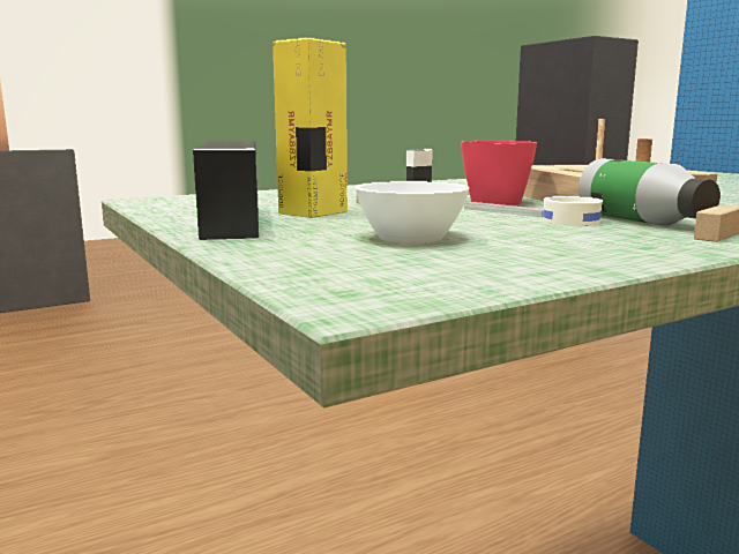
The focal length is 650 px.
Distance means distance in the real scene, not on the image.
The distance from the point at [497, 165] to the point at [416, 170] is 12.1 centimeters.
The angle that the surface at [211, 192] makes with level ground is 90°.
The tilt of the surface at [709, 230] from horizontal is 90°.
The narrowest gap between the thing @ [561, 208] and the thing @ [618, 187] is 0.8 centimeters.
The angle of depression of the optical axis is 14°.
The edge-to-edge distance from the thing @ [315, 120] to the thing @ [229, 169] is 1.8 centimeters.
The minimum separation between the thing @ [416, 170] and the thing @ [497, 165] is 6.2 centimeters.
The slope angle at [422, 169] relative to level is 90°.
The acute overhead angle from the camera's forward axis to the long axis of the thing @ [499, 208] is 48°.
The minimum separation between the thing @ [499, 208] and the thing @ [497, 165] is 2.4 centimeters.
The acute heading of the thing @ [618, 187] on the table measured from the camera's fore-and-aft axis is 24°.
